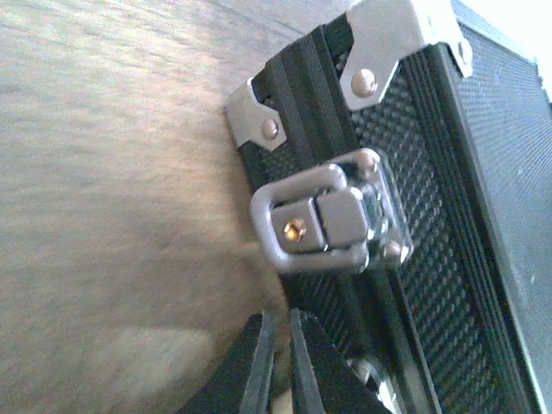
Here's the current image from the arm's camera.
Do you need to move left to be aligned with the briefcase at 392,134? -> no
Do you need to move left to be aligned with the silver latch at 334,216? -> no
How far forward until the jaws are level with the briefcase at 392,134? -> approximately 7 millimeters
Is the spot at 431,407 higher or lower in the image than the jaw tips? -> lower
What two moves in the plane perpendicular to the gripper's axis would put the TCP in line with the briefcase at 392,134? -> right by 26 millimeters, up by 54 millimeters
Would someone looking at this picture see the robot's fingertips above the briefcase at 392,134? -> no
